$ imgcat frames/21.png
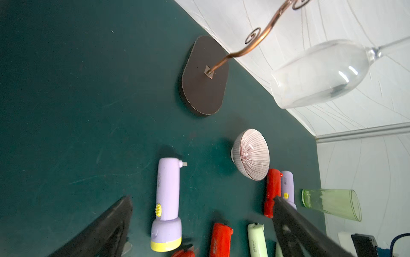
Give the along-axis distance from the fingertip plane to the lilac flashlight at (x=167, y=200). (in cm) roughly 8.5 centimeters
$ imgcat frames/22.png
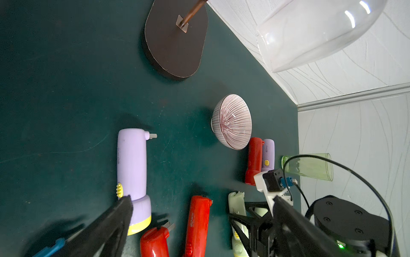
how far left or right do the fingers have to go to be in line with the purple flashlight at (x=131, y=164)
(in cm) 9.2 centimeters left
